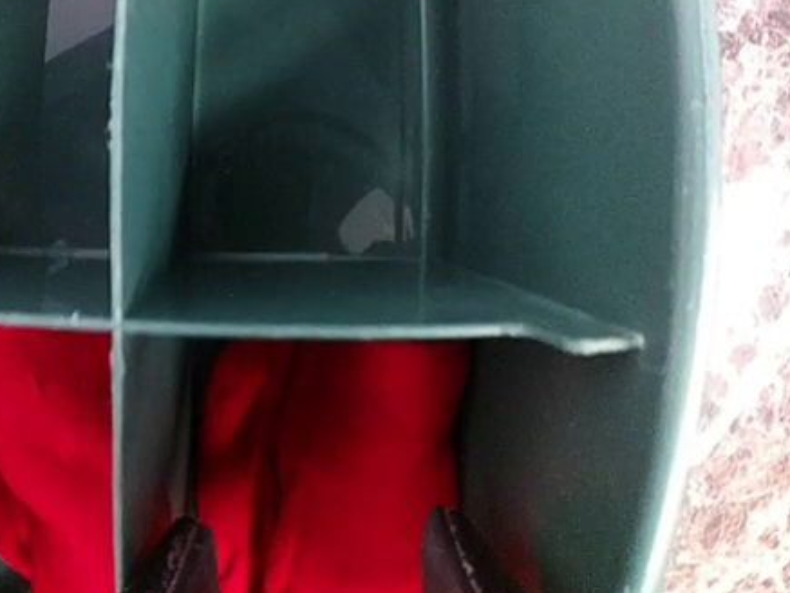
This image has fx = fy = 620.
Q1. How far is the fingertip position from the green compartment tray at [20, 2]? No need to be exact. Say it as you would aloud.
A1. thirteen centimetres

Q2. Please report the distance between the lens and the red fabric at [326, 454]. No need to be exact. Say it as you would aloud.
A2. ten centimetres

